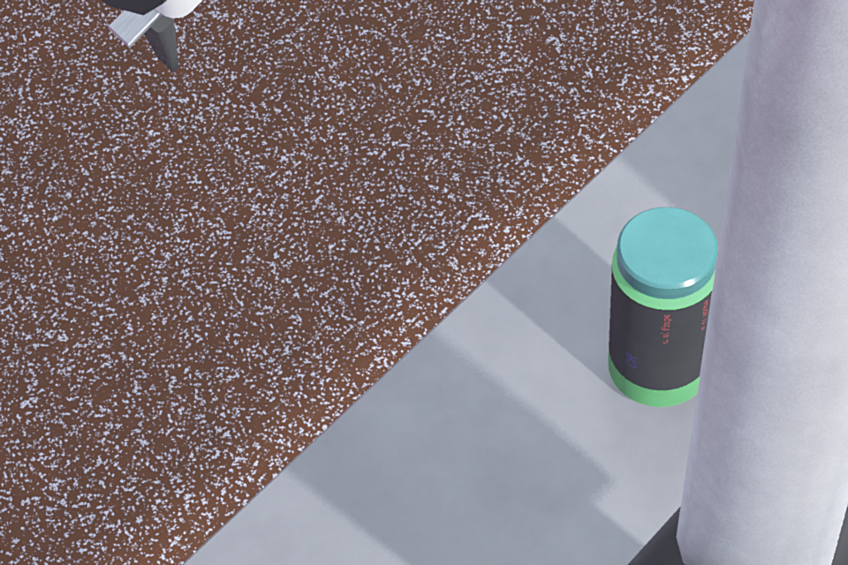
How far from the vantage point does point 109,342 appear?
8.888 feet

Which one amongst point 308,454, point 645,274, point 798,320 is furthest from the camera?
point 308,454

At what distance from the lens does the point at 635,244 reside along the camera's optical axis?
56.85 inches

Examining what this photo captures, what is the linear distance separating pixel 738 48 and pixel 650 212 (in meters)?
0.29

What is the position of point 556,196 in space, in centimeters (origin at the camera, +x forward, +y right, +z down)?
(279.8, 15.4, -10.0)

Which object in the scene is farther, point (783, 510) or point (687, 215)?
point (687, 215)

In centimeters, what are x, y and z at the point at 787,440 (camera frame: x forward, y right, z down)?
(109.0, 16.4, 7.1)

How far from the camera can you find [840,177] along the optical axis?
0.92 metres

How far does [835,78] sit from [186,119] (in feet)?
6.76

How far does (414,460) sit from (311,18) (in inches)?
59.44

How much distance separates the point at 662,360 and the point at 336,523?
0.23 metres

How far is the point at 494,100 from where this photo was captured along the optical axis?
9.454 feet

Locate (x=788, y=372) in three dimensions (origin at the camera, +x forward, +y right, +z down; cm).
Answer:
(104.1, 15.7, 3.9)

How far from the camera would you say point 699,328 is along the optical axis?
1.47m

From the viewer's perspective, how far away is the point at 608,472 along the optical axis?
1515 millimetres

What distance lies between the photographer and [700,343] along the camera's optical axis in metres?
1.49

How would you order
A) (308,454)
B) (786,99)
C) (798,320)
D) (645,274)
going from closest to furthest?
(786,99) → (798,320) → (645,274) → (308,454)

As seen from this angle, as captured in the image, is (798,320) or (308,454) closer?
(798,320)

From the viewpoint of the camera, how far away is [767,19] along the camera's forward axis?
0.88 m

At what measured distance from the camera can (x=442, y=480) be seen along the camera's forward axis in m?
1.52

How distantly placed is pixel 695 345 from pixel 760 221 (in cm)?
52.1

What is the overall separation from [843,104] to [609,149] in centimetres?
195.3
